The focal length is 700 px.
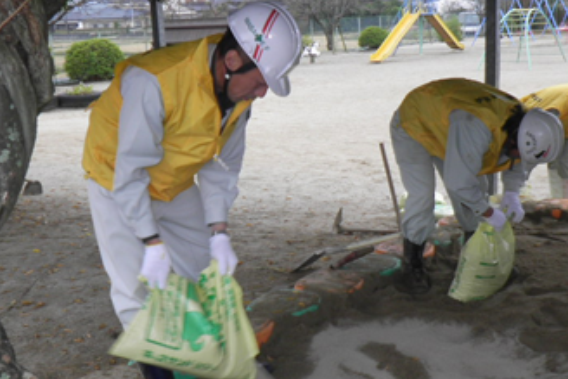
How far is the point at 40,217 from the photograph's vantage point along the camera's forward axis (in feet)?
22.3

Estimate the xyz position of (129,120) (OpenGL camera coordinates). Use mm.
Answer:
(-525, 237, -2427)

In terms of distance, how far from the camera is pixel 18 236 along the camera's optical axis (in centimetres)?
621

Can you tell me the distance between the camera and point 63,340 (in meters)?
3.96

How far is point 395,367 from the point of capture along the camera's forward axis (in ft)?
10.2

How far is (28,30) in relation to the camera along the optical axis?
2.43 metres

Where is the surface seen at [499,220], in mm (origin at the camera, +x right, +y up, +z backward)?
(1178, -170, -3769)

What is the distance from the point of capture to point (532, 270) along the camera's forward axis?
4.23 m

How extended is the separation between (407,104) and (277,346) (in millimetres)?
1609

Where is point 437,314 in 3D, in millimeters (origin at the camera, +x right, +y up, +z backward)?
(810, -658, -3674)

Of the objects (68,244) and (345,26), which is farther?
(345,26)

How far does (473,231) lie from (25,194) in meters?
5.15

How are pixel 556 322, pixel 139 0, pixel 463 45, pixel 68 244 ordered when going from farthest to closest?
1. pixel 139 0
2. pixel 463 45
3. pixel 68 244
4. pixel 556 322

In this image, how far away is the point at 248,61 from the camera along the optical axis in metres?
2.51

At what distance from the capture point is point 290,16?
2507 mm

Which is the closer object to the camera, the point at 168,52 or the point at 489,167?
the point at 168,52

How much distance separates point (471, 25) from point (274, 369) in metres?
42.0

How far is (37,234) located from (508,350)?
4386mm

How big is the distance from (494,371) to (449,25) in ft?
103

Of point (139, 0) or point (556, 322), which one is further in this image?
point (139, 0)

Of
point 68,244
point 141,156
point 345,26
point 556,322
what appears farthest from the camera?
point 345,26

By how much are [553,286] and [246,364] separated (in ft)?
7.19

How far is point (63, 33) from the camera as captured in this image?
44.5 meters
